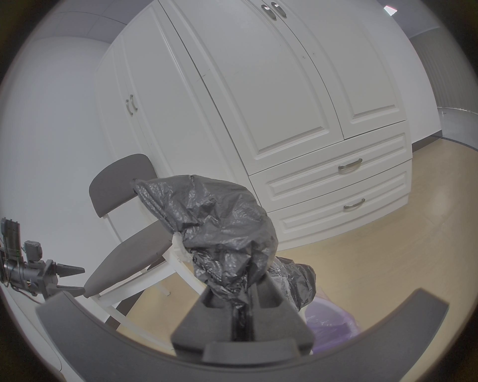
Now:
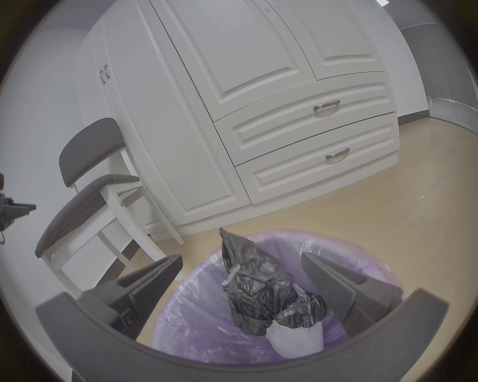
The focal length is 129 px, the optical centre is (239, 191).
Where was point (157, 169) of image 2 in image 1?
hidden
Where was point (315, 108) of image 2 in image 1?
[340, 167]
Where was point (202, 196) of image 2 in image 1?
hidden
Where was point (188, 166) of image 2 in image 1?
hidden
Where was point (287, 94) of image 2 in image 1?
[317, 154]
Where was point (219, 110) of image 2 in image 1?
[254, 166]
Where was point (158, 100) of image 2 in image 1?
[194, 146]
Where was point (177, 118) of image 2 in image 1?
[214, 167]
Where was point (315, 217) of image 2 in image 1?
[329, 258]
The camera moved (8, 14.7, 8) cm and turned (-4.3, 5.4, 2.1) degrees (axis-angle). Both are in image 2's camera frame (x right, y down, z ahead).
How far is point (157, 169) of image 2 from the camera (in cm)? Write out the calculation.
In image 1: hidden, so can't triangulate
Depth ≈ 53.5 cm
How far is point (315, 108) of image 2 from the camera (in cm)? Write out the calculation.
In image 1: (340, 167)
Lens distortion: too large to triangulate
Depth ≈ 35.6 cm
